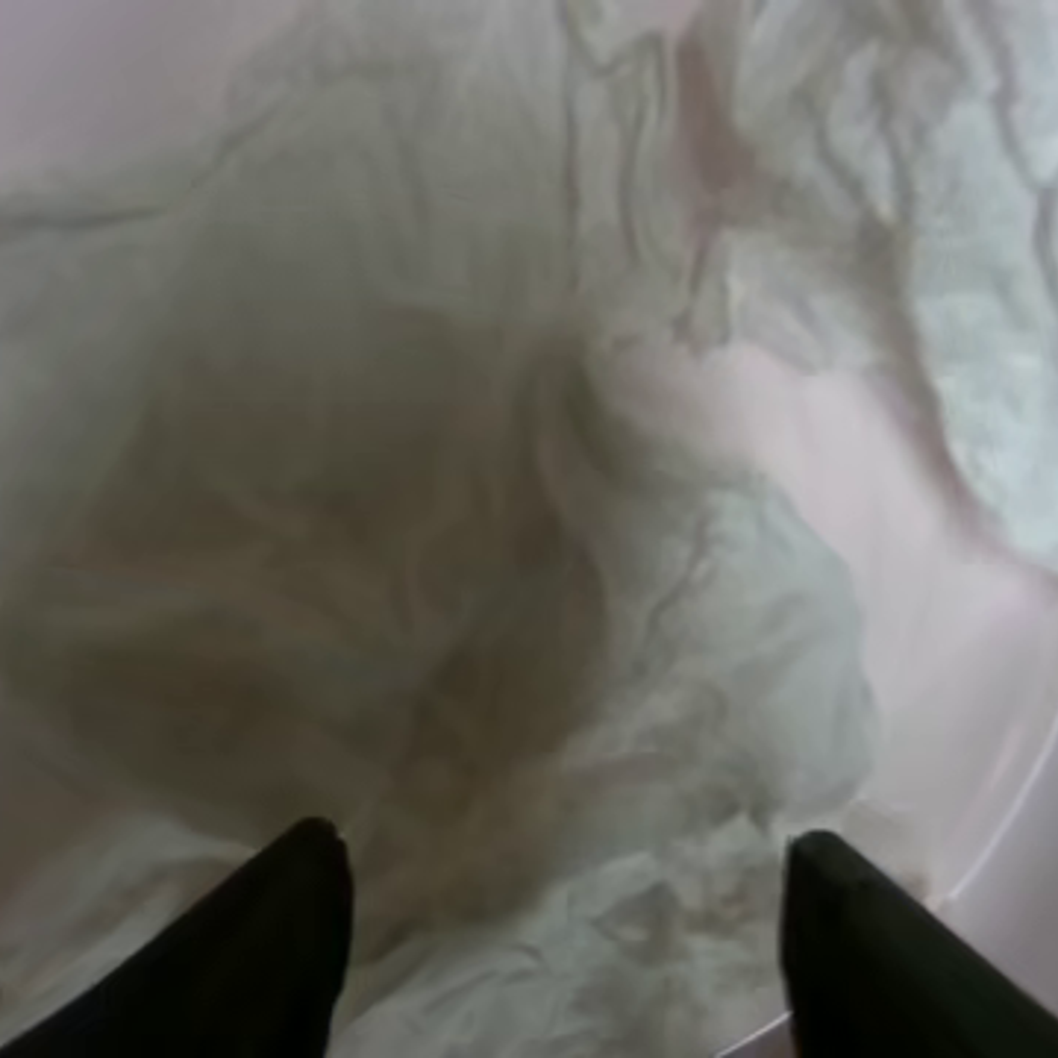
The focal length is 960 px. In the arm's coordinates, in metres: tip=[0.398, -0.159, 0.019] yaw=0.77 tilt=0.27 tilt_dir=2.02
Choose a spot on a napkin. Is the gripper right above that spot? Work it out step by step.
Napkin: pixel (362, 530)
Going straight down, the gripper lands at: (549, 793)
Error right in the picture: about -0.020 m
Error up in the picture: about 0.032 m
Picture right, in the arm's axes = (cos(yaw), sin(yaw)) = (cos(0.77), sin(0.77)) = (0.718, 0.696)
Picture up, in the arm's axes = (-sin(yaw), cos(yaw)) = (-0.696, 0.718)
Move = error right * picture right + error up * picture up = -0.020 * (0.718, 0.696) + 0.032 * (-0.696, 0.718) = (-0.037, 0.009) m
Goal = tip + move = (0.398, -0.159) + (-0.037, 0.009) = (0.361, -0.150) m
Length of the move = sqrt((-0.037)^2 + 0.009^2) = 0.038 m
Lined up (within 0.02 m)? 0.038 >= 0.02, so no
